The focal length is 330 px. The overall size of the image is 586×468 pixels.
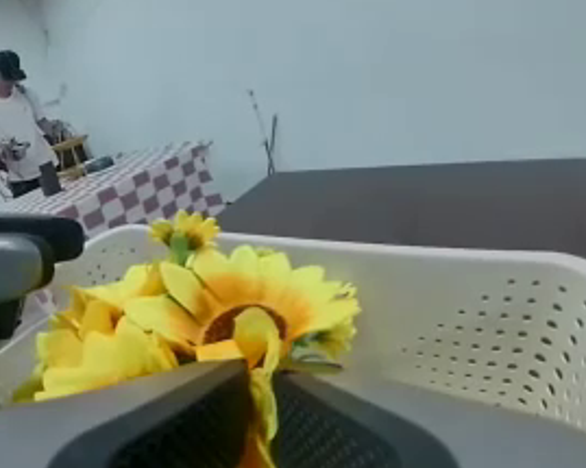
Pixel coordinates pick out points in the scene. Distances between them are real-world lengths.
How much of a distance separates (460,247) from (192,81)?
7.548 feet

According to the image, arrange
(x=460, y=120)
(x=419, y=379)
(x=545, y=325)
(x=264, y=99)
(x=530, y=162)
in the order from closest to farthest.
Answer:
(x=545, y=325) → (x=419, y=379) → (x=530, y=162) → (x=460, y=120) → (x=264, y=99)

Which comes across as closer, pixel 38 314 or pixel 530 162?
pixel 38 314

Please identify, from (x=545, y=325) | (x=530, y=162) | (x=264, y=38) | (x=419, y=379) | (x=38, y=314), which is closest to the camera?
(x=545, y=325)

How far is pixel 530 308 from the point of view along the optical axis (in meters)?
0.140

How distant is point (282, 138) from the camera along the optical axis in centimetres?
206.3

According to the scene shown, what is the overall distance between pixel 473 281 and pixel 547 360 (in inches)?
2.30

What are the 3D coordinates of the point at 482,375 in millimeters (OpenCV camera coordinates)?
(106, 80, 169)

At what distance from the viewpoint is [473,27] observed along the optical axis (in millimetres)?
1233

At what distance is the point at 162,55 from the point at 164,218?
5.141 ft

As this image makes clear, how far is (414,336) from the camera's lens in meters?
0.181

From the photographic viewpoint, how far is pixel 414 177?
58.8cm

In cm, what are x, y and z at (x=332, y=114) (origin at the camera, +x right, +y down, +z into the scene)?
(23.5, -68.8, 181.4)

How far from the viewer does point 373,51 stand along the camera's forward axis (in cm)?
151.3

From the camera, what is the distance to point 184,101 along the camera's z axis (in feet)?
7.538

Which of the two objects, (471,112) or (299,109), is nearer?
(471,112)

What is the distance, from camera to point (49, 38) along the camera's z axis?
2.769m

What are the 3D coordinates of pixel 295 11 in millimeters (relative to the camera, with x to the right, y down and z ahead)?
(34, -1221, 1570)

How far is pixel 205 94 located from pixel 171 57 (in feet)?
1.399

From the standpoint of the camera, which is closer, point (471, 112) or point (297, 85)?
point (471, 112)

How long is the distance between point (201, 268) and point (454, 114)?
1.716m

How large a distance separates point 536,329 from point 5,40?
455.9cm

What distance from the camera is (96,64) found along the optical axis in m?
2.580
